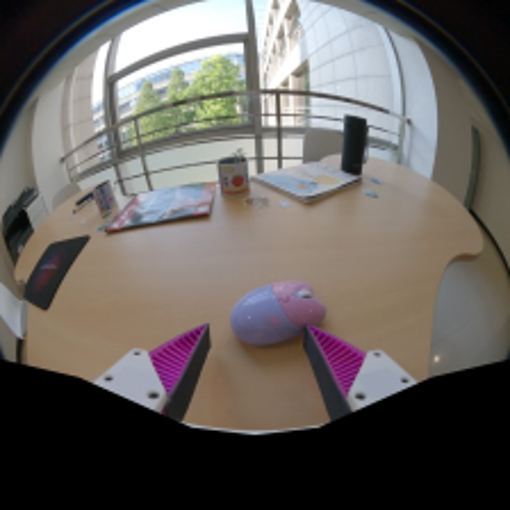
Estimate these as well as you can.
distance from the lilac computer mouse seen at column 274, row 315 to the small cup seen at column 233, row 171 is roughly 34 cm
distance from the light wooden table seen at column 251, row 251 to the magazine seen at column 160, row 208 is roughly 28 cm
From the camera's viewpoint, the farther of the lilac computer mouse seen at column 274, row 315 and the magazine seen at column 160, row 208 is the magazine.
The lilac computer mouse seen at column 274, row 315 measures 6 cm across.
